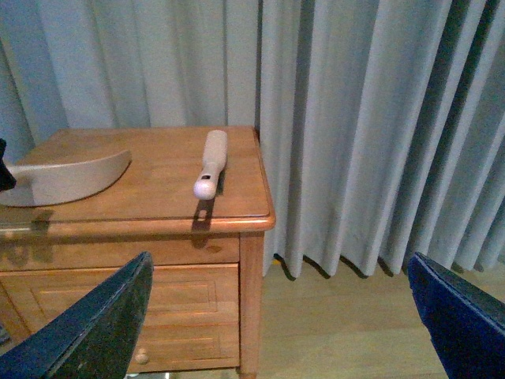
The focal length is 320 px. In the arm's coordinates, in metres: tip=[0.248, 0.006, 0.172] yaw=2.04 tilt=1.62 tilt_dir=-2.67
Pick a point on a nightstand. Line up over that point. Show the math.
Nightstand: pixel (158, 198)
Going straight down, the gripper lands: below the picture
Offset right in the picture ~ -0.162 m
Offset up in the picture ~ 0.359 m
Picture right, in the arm's axes = (cos(yaw), sin(yaw)) = (cos(2.04), sin(2.04)) = (-0.452, 0.892)
Picture up, in the arm's axes = (-sin(yaw), cos(yaw)) = (-0.892, -0.452)
Move = offset right * picture right + offset up * picture up = -0.162 * (-0.452, 0.892) + 0.359 * (-0.892, -0.452) = (-0.247, -0.307) m
New position = tip + move = (0.248, 0.006) + (-0.247, -0.307) = (0.001, -0.301) m
Length of the move = sqrt((-0.247)**2 + (-0.307)**2) = 0.394 m
Lined up before moving (within 0.02 m)? 0.394 >= 0.02, so no
